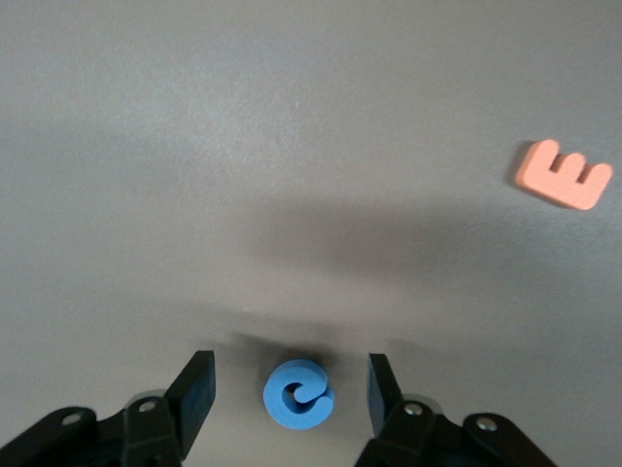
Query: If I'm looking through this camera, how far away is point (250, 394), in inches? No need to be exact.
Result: about 7 inches
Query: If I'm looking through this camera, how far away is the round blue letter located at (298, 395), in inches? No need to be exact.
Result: about 7 inches
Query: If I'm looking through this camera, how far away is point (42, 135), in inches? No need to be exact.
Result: about 7 inches
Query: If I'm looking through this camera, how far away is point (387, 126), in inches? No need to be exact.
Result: about 6 inches
